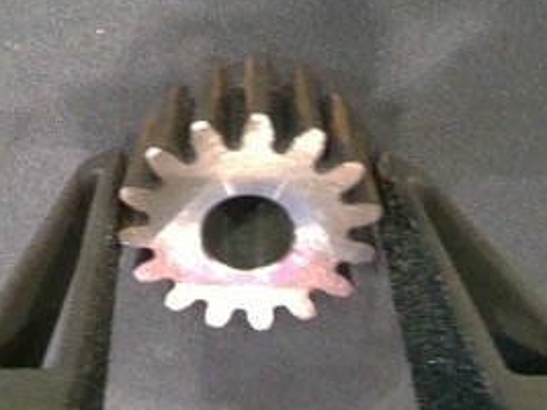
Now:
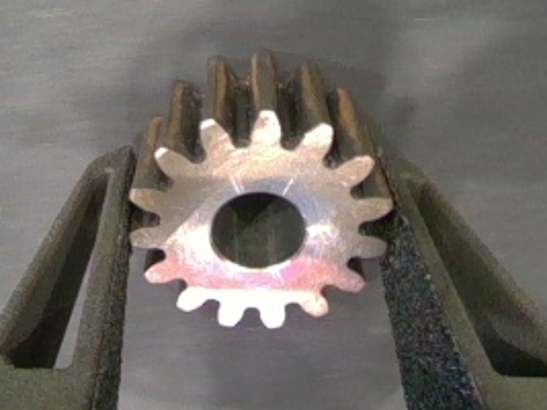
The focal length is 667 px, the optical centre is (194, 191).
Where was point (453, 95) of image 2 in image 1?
[443, 95]
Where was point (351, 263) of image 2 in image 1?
[339, 268]
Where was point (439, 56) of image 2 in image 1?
[429, 56]
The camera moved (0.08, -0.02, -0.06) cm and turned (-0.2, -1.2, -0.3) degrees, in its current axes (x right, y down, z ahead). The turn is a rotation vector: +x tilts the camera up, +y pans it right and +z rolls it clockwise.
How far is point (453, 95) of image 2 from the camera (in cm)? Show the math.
Match in image 1: (443, 95)
Lens distortion: small
With the camera's turn undone = (443, 95) rotated by (0.2, 1.2, 0.3) degrees = (460, 93)
Parallax in x = 460 - 453 = 7 px, too small to triangulate
Depth by eye: about 11.4 cm
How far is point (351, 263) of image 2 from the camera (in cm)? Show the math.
Match in image 1: (339, 268)
Lens distortion: small
With the camera's turn undone = (339, 268) rotated by (0.2, 1.2, 0.3) degrees = (353, 267)
Parallax in y = 267 - 263 = 4 px, too small to triangulate
Depth by eye: about 11.6 cm
